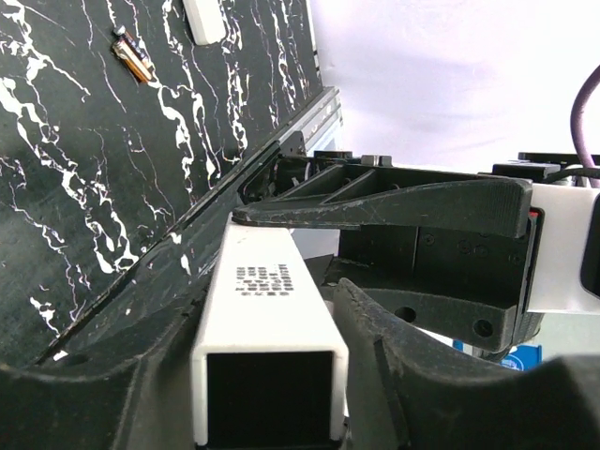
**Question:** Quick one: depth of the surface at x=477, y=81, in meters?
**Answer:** The camera is 0.702 meters from the surface at x=477, y=81.

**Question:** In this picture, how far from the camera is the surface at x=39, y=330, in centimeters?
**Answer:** 31.0 centimeters or so.

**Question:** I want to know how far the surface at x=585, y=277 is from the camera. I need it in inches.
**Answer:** Around 6.9 inches.

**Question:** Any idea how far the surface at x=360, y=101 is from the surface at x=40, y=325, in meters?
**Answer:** Roughly 0.680 meters in a straight line.

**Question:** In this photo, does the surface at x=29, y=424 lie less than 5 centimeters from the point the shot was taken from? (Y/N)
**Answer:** Y

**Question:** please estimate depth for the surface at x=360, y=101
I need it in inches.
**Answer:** Approximately 32.0 inches.

